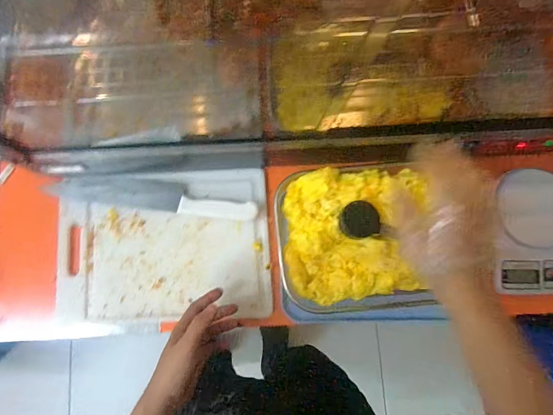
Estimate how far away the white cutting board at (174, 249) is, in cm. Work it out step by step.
Edges: (51, 189), (270, 313)
Physical size across the line of sight ~ 42.0 cm
Size in the image = sqrt((270 - 51)**2 + (313 - 189)**2) = 252 px
Focal length ~ 350 px
Distance = focal length * physical size / size in the image = 350 * 42.0 / 252 = 58.3 cm
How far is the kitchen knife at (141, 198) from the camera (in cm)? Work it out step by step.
Edges: (49, 184), (259, 209)
Physical size across the line of sight ~ 35.1 cm
Size in the image = sqrt((259 - 49)**2 + (209 - 184)**2) = 211 px
Distance = focal length * physical size / size in the image = 350 * 35.1 / 211 = 58.2 cm
